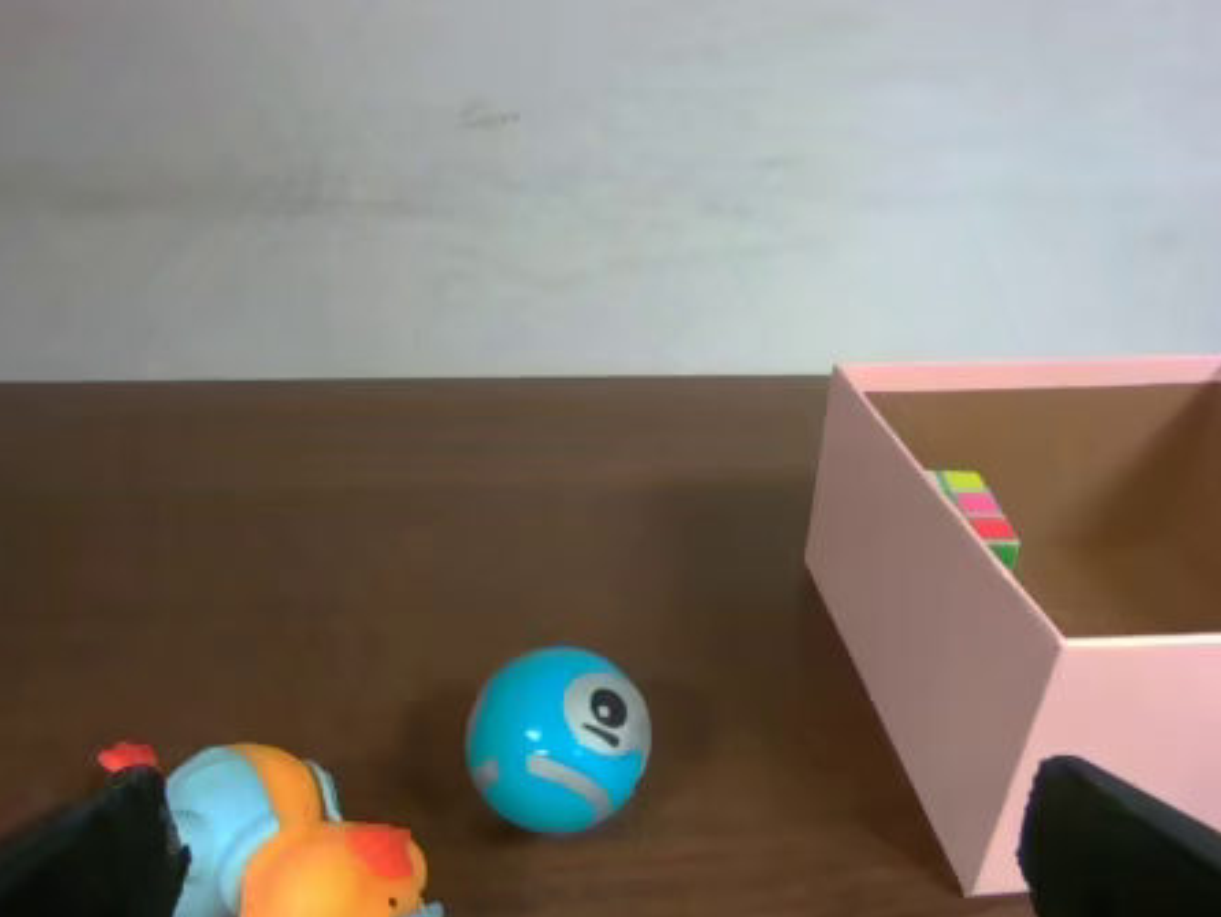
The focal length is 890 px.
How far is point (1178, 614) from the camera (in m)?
0.39
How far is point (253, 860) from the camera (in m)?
0.23
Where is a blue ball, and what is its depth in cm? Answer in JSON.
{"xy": [562, 715], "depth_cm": 26.2}
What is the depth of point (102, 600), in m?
0.40
